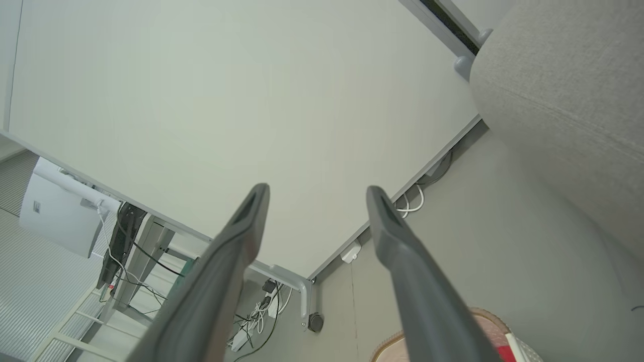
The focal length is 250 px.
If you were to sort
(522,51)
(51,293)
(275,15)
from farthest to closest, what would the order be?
(51,293)
(275,15)
(522,51)

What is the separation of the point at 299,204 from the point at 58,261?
98.22 inches

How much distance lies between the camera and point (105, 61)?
0.62m

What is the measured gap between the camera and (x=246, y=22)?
581mm

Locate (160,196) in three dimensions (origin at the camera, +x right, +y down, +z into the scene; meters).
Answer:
(-0.552, 0.057, 0.842)

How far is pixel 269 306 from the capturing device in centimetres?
139.7

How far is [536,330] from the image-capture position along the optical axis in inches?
15.92

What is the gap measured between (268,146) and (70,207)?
0.98 meters

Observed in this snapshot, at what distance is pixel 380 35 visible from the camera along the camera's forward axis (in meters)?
0.60

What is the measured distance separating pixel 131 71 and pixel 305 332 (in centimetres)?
107.5

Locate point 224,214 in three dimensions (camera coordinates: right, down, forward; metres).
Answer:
(-0.342, 0.124, 0.877)

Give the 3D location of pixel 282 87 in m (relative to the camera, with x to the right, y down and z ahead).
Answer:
(-0.102, -0.248, 0.658)

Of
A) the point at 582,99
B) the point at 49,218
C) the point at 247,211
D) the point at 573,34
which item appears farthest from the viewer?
the point at 49,218

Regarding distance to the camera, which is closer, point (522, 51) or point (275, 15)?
point (522, 51)

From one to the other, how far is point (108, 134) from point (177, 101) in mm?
259

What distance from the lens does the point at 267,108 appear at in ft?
2.26

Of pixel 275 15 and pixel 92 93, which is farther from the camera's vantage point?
pixel 92 93

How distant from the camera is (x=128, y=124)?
70.7cm

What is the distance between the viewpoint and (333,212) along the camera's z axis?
34.48 inches

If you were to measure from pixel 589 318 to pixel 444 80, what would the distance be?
57.4cm

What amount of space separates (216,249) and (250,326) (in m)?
1.73

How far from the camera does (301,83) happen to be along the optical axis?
0.65 m

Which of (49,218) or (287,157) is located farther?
(49,218)
